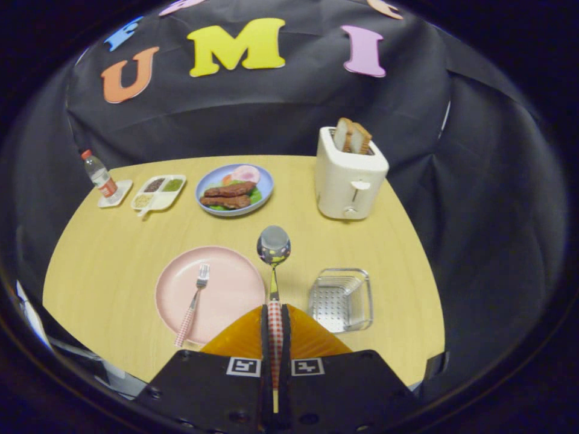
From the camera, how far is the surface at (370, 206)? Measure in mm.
402 millimeters
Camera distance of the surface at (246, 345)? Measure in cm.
7.7 centimeters
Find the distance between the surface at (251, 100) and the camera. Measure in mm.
557 millimeters
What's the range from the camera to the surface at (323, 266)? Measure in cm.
35.1 centimeters
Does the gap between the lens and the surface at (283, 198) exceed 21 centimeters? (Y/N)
Y
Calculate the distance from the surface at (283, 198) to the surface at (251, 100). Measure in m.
0.442 meters
